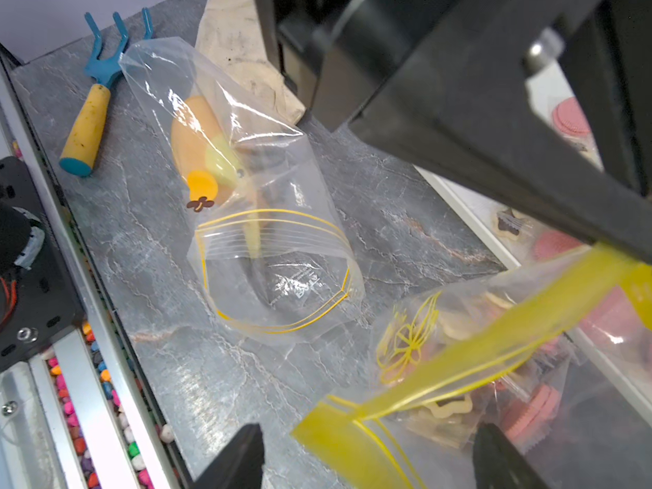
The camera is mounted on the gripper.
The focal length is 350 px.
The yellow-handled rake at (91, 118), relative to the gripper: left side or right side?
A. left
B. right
A. left
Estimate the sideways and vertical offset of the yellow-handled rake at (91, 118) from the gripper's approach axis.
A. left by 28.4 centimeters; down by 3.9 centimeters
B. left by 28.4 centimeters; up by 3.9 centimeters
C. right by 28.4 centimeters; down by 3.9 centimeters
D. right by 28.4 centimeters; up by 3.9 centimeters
B. left by 28.4 centimeters; up by 3.9 centimeters
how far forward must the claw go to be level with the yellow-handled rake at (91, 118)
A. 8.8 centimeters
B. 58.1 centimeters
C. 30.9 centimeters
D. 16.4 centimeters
C. 30.9 centimeters
